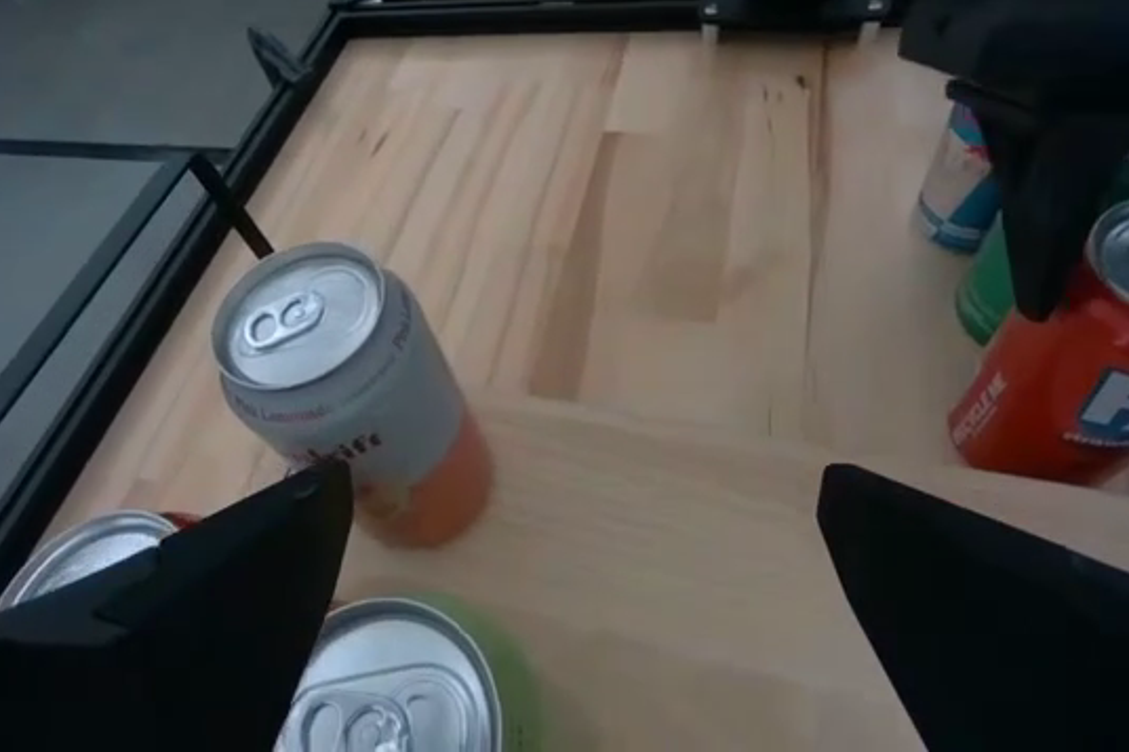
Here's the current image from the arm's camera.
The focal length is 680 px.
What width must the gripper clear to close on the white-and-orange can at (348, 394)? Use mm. Approximately 58 mm.
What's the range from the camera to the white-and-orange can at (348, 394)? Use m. That's 0.192 m.
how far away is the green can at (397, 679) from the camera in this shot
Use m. Depth: 0.135 m.
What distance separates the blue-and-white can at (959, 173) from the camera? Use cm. The camera is 33.1 cm from the blue-and-white can at (959, 173).
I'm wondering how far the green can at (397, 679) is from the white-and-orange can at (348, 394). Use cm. About 8.3 cm.
